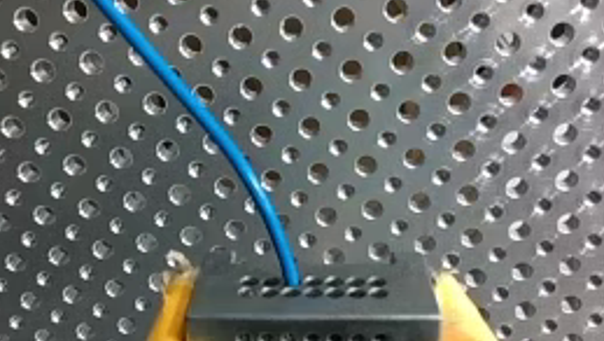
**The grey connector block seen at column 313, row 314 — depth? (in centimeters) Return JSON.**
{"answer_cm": 11.9}

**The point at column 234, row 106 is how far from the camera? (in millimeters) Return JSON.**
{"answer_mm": 284}

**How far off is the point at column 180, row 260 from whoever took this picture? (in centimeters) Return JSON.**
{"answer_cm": 31.0}

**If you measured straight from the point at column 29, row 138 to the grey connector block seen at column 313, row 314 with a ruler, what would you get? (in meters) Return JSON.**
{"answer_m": 0.210}

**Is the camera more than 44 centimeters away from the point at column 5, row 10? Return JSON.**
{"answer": false}

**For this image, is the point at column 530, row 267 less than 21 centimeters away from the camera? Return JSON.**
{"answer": false}

